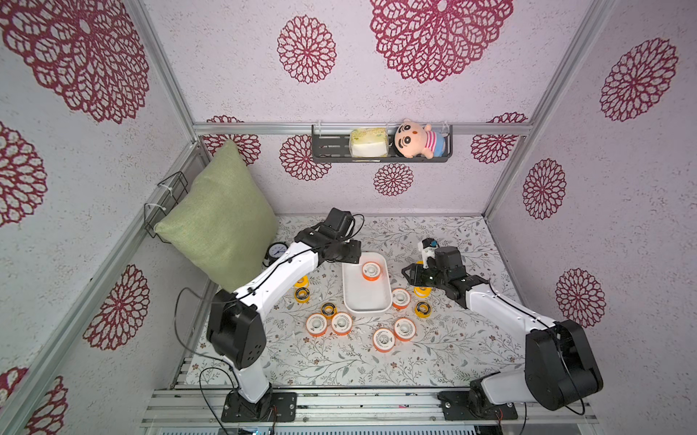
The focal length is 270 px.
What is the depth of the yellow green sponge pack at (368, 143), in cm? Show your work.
Edge pixels: (348, 143), (388, 143)
Actual size ≈ 13.6 cm
Size in the image = 388 - 348 = 40 px
Depth = focal length * actual size / size in the image = 270 * 13.6 / 40 = 91.8 cm
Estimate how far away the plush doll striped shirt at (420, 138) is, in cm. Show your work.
Edge pixels: (394, 137), (445, 139)
Actual size ≈ 17.4 cm
Size in the image = sqrt((445 - 394)^2 + (139 - 137)^2) = 51 px
Depth = focal length * actual size / size in the image = 270 * 17.4 / 51 = 92.1 cm
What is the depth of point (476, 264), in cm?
106.9
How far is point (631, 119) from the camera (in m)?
0.643
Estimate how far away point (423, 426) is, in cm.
72.8
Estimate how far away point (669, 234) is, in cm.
56.8
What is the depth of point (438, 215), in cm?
124.9
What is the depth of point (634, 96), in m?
0.638
